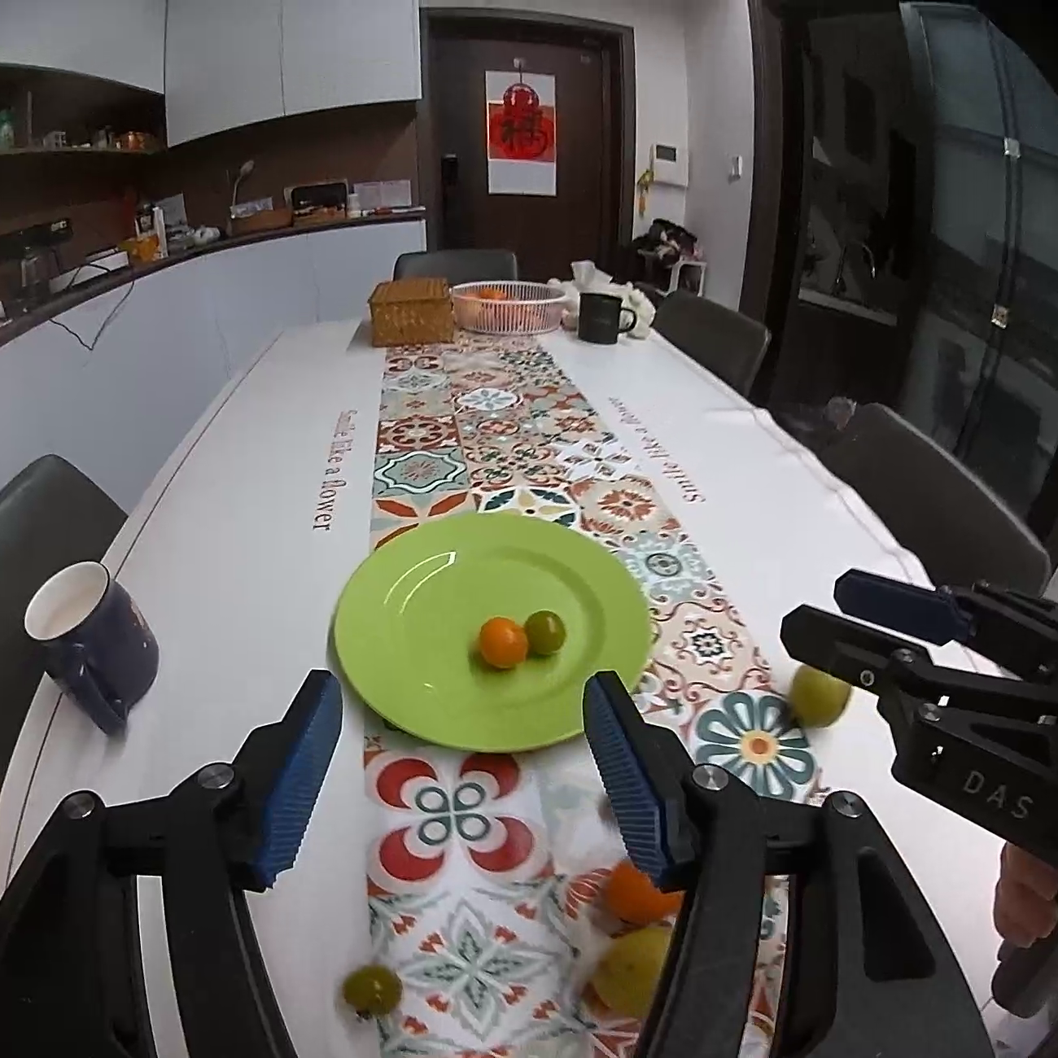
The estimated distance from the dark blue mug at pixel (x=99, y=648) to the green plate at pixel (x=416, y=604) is 23.1 centimetres.
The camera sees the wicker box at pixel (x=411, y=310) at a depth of 85.8 centimetres.
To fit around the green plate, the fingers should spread 21.6 centimetres.
